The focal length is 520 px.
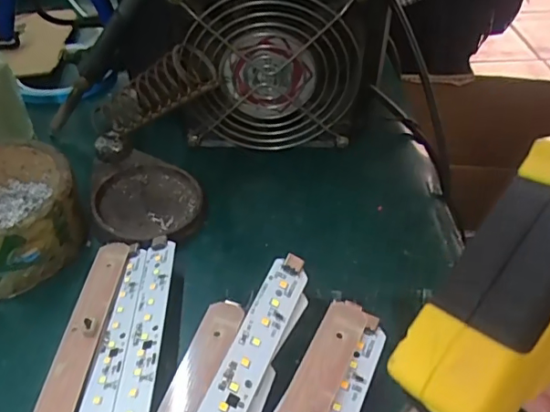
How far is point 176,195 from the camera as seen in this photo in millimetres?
327

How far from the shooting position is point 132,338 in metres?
0.24

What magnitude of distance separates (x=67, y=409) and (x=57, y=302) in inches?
2.90

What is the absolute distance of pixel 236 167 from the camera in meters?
0.35

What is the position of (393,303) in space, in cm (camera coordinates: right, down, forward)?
(6.2, 5.1, 27.8)

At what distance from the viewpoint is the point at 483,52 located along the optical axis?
1.30 metres

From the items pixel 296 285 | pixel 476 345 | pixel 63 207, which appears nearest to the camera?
pixel 476 345

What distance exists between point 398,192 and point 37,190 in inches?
9.04

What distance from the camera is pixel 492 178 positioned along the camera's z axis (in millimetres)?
885

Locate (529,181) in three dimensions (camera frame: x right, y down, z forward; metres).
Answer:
(0.069, -0.007, 0.145)

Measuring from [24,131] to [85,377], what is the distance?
8.46 inches

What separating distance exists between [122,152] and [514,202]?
0.26 metres

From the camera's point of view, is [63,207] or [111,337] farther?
[63,207]

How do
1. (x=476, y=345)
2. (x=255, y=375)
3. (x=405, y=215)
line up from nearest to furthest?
(x=476, y=345)
(x=255, y=375)
(x=405, y=215)

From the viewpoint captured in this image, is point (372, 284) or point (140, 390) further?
point (372, 284)

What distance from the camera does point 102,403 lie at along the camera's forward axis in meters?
0.22

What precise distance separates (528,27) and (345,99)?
128.0 centimetres

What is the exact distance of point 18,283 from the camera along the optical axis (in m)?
0.27

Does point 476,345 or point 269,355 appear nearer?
point 476,345

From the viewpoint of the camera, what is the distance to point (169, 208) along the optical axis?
32.1cm

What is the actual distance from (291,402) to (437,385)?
0.286ft

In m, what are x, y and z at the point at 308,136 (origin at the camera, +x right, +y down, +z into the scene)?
(0.023, -0.048, 0.356)

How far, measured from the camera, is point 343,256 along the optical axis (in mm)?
300
